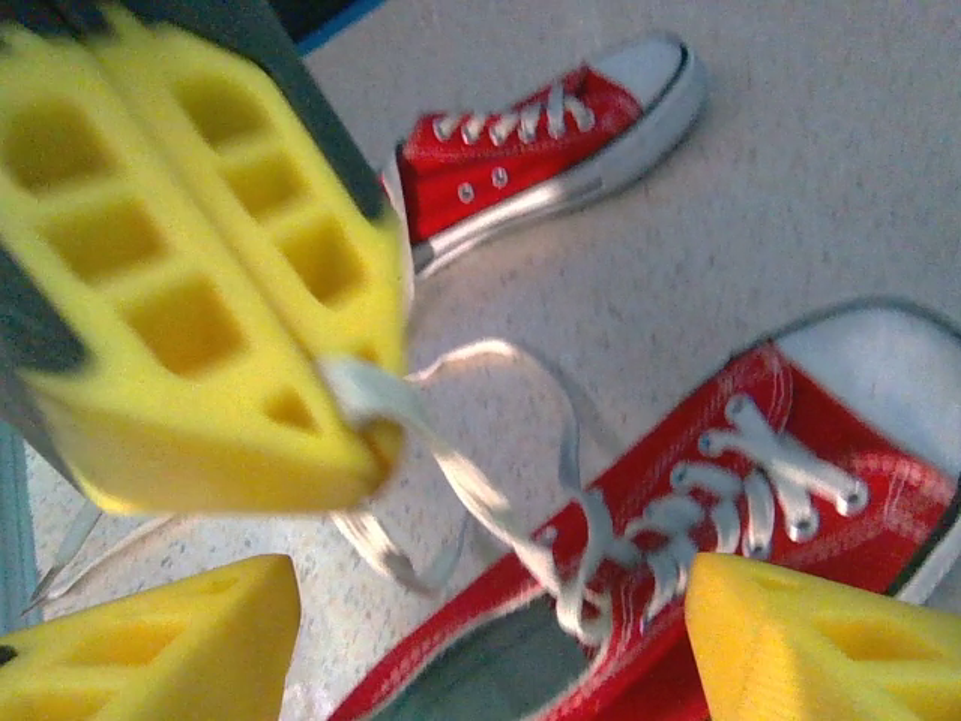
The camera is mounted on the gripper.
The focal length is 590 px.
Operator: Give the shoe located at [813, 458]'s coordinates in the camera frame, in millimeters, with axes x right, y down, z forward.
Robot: (102, 28, 180)
